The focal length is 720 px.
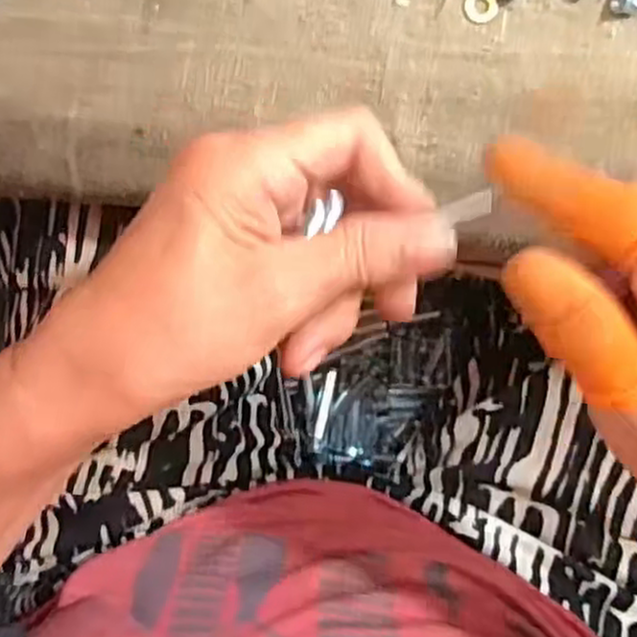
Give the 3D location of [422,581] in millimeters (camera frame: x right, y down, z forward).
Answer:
(46, 116, 357)

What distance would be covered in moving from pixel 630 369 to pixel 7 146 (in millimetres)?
244

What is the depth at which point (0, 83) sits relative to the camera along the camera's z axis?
0.907ft

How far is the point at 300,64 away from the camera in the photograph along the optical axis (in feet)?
0.896

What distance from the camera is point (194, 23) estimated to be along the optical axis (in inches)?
10.65

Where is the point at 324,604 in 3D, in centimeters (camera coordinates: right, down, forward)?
(0.1, 11.9, 33.2)

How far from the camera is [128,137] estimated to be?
11.00 inches

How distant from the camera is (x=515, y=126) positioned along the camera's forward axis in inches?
10.79

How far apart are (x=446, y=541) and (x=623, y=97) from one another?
0.784ft

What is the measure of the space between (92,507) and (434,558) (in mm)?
173

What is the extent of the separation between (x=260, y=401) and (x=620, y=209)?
27.7 centimetres

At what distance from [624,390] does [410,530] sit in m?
0.209

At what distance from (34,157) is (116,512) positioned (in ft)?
0.624

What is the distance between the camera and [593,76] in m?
0.274

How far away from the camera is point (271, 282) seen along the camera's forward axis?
21.3 centimetres

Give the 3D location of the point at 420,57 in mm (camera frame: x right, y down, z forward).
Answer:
(39, -103, 272)

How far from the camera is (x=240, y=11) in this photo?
0.884ft

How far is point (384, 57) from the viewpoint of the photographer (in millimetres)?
272
